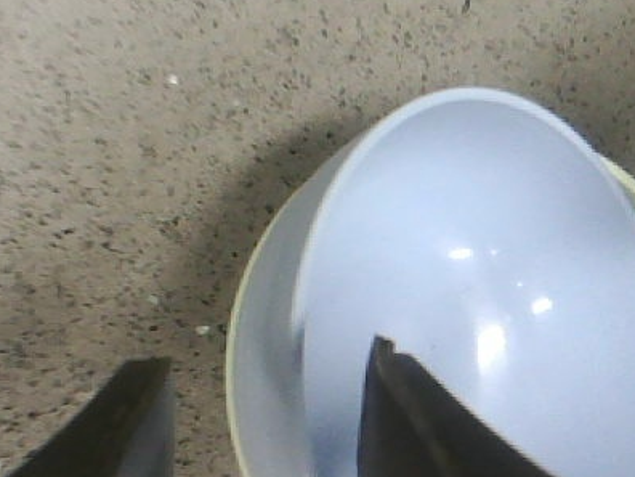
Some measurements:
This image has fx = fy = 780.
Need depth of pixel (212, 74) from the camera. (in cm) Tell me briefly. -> The estimated depth of pixel (212, 74) from the camera is 25.7 centimeters.
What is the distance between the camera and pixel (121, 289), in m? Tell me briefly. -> Pixel (121, 289) is at a depth of 0.239 meters.
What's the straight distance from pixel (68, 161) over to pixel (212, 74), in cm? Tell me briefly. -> In the real scene, pixel (68, 161) and pixel (212, 74) are separated by 5.5 centimeters, point to point.
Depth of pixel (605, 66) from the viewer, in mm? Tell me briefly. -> Pixel (605, 66) lies at roughly 286 millimeters from the camera.
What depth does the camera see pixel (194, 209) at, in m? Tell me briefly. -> Relative to the camera, pixel (194, 209) sits at a depth of 0.248 meters.
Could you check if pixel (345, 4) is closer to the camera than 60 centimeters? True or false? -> true
